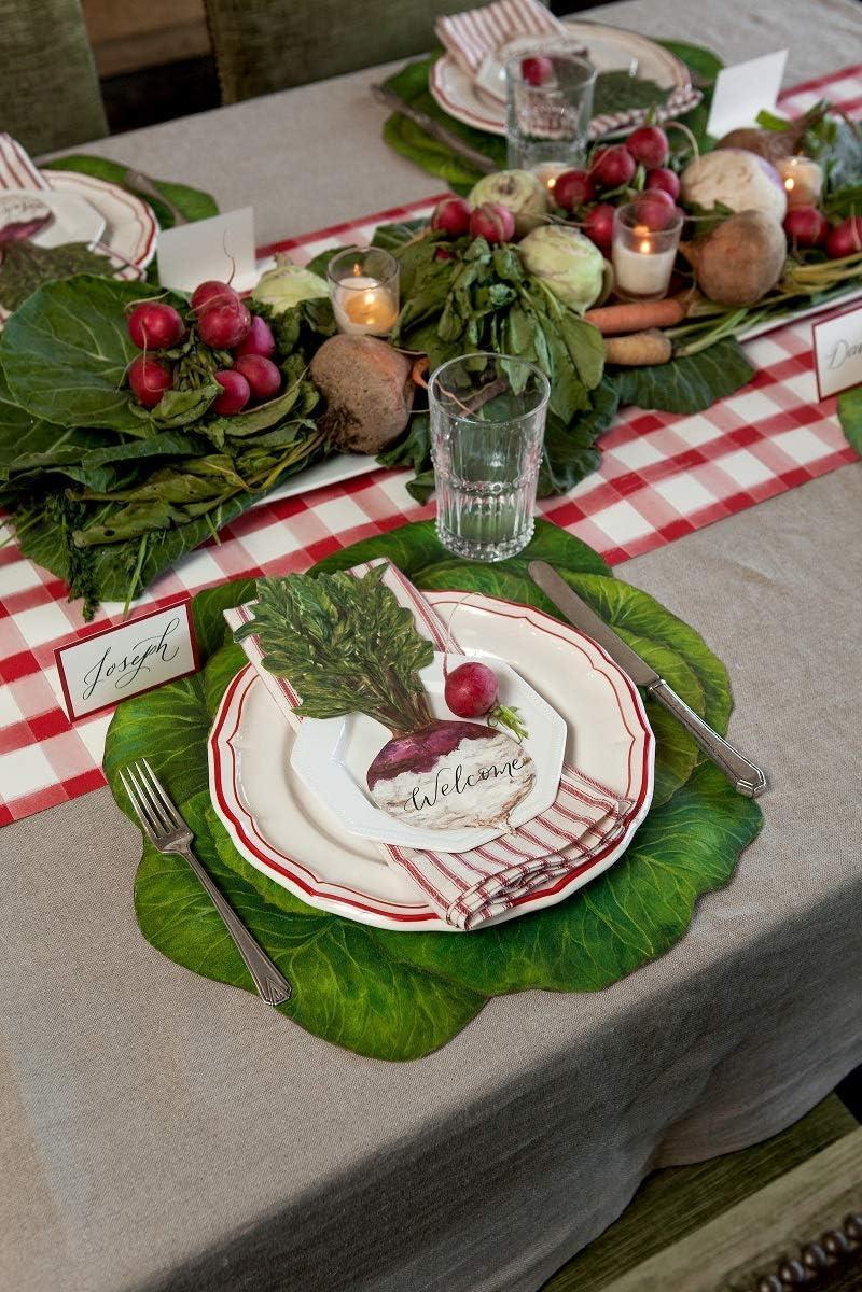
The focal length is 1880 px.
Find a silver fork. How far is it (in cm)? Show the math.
Pixel: (180, 844)
Endpoints: (128, 763), (283, 1001)
Span in the image = sqrt((283 - 128)^2 + (1001 - 763)^2) = 284 px
Physical span: about 15.8 cm
Depth = focal length * physical span / span in the image = 1880 * 15.8 / 284 = 104.6 cm
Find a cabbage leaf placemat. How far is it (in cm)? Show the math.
Pixel: (441, 965)
Endpoints: (136, 887), (756, 805)
Span in the image = sqrt((756 - 136)^2 + (887 - 805)^2) = 625 px
Physical span: about 34.0 cm
Depth = focal length * physical span / span in the image = 1880 * 34.0 / 625 = 102.3 cm
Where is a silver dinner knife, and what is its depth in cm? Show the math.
Pixel: (650, 679)
Endpoints: (531, 563), (762, 790)
Span in the image = sqrt((762 - 531)^2 + (790 - 563)^2) = 324 px
Physical span: about 19.4 cm
Depth = focal length * physical span / span in the image = 1880 * 19.4 / 324 = 112.6 cm
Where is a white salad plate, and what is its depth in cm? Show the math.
Pixel: (360, 864)
Endpoints: (232, 832), (639, 697)
Span in the image = sqrt((639 - 232)^2 + (832 - 697)^2) = 429 px
Physical span: about 24.0 cm
Depth = focal length * physical span / span in the image = 1880 * 24.0 / 429 = 105.2 cm
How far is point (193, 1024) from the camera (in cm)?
97.5
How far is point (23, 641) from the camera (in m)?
1.192
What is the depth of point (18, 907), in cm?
103.1
